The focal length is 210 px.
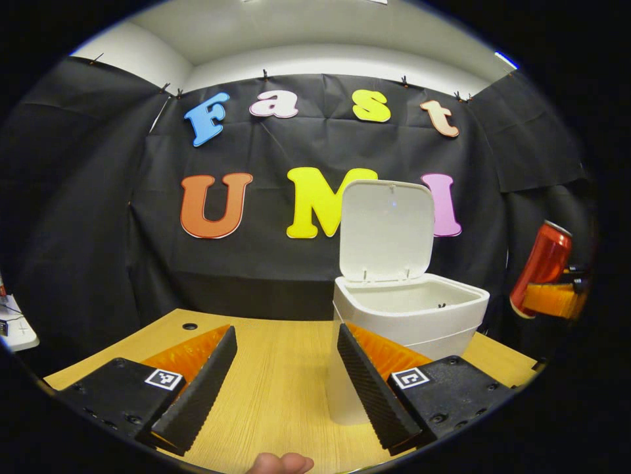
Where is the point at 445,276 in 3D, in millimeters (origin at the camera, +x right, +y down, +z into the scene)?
(550, 181, 743)

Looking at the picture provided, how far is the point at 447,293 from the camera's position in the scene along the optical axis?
0.984 ft

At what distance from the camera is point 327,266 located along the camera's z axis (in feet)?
2.461

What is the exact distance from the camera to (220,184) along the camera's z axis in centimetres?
73.8

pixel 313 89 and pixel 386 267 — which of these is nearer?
pixel 386 267

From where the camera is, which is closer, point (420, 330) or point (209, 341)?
point (209, 341)

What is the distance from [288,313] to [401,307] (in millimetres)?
485

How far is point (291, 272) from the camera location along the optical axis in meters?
0.735

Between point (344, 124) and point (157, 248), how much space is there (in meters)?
0.977

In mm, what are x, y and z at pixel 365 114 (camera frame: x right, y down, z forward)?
(241, -614, 774)

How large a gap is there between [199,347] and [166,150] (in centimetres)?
98.8

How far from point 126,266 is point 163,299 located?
0.230 m

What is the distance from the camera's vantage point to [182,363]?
0.073m

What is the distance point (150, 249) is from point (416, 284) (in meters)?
0.928

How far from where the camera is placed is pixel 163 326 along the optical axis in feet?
1.601

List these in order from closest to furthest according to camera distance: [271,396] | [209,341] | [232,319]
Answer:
[209,341] < [271,396] < [232,319]

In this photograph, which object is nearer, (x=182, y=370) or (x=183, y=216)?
(x=182, y=370)

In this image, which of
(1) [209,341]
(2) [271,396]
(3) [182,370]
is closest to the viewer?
(3) [182,370]

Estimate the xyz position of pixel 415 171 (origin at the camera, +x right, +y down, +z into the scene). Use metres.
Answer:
(0.422, -0.305, 0.766)

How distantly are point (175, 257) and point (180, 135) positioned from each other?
638 millimetres

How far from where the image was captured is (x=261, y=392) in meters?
0.303

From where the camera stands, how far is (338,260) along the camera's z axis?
0.756 m

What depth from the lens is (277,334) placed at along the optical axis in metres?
0.592
